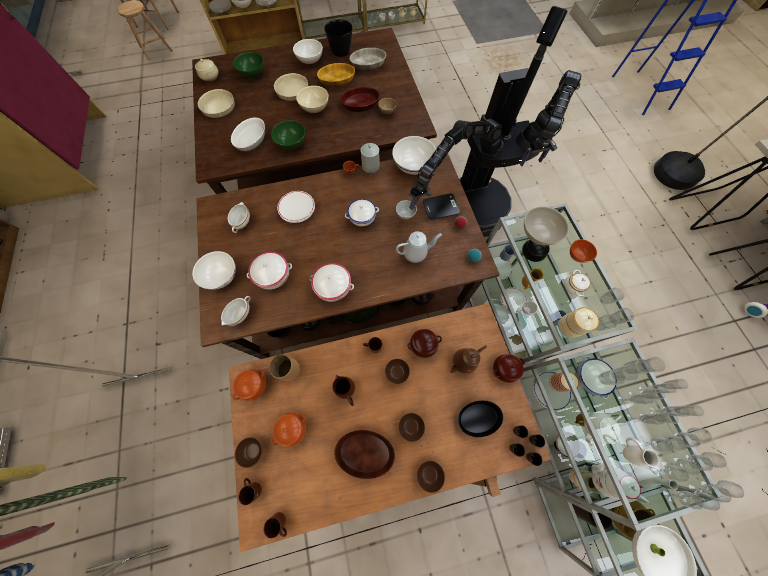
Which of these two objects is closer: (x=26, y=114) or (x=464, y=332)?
(x=464, y=332)

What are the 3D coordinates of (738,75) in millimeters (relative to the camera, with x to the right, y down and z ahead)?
(4361, -2614, 3769)

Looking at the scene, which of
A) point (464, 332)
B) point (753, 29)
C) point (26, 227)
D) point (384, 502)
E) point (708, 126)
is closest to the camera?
point (384, 502)

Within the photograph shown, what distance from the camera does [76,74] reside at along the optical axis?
3.83 meters

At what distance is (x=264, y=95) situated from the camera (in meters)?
2.47

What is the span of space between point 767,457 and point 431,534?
2533mm

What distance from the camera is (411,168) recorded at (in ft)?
7.15

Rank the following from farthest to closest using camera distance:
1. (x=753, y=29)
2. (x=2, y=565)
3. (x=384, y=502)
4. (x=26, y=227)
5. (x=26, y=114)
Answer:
(x=753, y=29), (x=26, y=227), (x=26, y=114), (x=2, y=565), (x=384, y=502)

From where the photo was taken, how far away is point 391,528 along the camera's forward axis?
210.1 centimetres

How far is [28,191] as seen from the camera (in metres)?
3.00

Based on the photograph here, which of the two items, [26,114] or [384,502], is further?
[26,114]

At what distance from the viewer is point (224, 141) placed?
7.515 feet

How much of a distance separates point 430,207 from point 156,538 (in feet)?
9.56

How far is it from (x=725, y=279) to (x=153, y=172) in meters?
5.67

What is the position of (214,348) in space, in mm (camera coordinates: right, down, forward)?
(-1417, 506, 2561)

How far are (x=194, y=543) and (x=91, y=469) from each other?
0.96 meters

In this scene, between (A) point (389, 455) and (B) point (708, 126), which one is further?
(B) point (708, 126)

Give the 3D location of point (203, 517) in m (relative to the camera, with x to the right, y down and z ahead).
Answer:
(-1.254, 1.595, 2.129)

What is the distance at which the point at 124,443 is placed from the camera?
2.30 m

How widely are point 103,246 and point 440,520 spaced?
12.308 feet

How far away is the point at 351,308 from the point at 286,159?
1.25m

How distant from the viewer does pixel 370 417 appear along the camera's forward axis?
167.8cm

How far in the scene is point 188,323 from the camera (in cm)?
264.1
